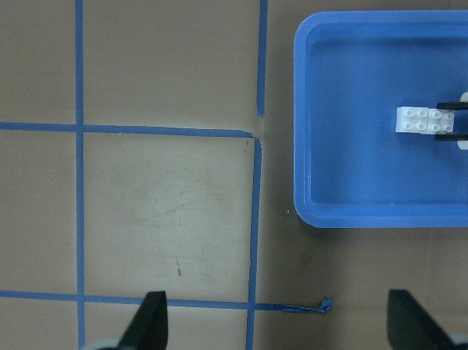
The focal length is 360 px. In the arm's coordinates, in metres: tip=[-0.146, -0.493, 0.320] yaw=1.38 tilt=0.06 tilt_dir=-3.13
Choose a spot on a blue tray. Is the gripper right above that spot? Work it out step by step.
Blue tray: pixel (366, 64)
Going straight down, the gripper lands at: (265, 193)
Gap right in the picture ~ 0.133 m
Gap up in the picture ~ 0.166 m
Picture right, in the arm's axes = (cos(yaw), sin(yaw)) = (cos(1.38), sin(1.38)) = (0.190, 0.982)
Picture up, in the arm's axes = (-sin(yaw), cos(yaw)) = (-0.982, 0.190)
Move = gap right * picture right + gap up * picture up = 0.133 * (0.190, 0.982) + 0.166 * (-0.982, 0.190) = (-0.138, 0.162) m
Target = tip + move = (-0.146, -0.493) + (-0.138, 0.162) = (-0.284, -0.331) m
Length of the move = sqrt((-0.138)**2 + 0.162**2) = 0.213 m
Lined up (within 0.02 m)? 0.213 >= 0.02, so no
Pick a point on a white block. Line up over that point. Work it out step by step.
White block: pixel (424, 120)
Going straight down, the gripper lands at: (265, 193)
Gap right in the picture ~ 0.200 m
Gap up in the picture ~ 0.091 m
Picture right, in the arm's axes = (cos(yaw), sin(yaw)) = (cos(1.38), sin(1.38)) = (0.190, 0.982)
Picture up, in the arm's axes = (-sin(yaw), cos(yaw)) = (-0.982, 0.190)
Move = gap right * picture right + gap up * picture up = 0.200 * (0.190, 0.982) + 0.091 * (-0.982, 0.190) = (-0.051, 0.214) m
Target = tip + move = (-0.146, -0.493) + (-0.051, 0.214) = (-0.197, -0.279) m
Length of the move = sqrt((-0.051)**2 + 0.214**2) = 0.220 m
Lined up before the move (within 0.02 m)? 0.220 >= 0.02, so no
